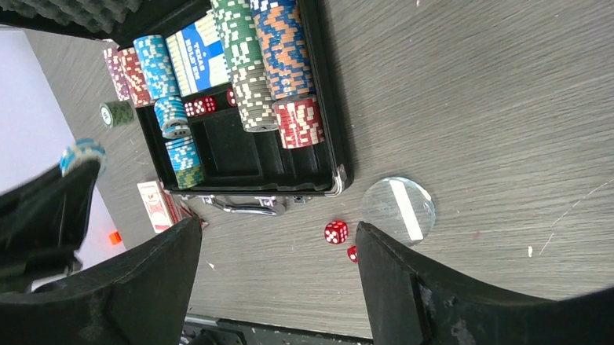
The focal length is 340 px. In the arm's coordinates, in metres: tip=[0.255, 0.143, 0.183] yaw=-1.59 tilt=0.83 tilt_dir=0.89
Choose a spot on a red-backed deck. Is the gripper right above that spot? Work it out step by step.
Red-backed deck: at (158, 206)
Going straight down, the gripper lands at: (420, 145)
Error right in the picture ≈ -0.385 m
Error up in the picture ≈ -0.170 m
Picture right, in the arm's axes = (cos(yaw), sin(yaw)) = (cos(-1.59), sin(-1.59)) = (-0.019, -1.000)
Picture up, in the arm's axes = (-sin(yaw), cos(yaw)) = (1.000, -0.019)
Move = error right × picture right + error up × picture up = -0.385 × (-0.019, -1.000) + (-0.170) × (1.000, -0.019) = (-0.163, 0.388) m
Target = tip + move = (0.255, 0.143) + (-0.163, 0.388) = (0.092, 0.531) m
Length of the move = √((-0.163)² + 0.388²) = 0.421 m
Lined up (within 0.02 m)? 0.421 ≥ 0.02, so no
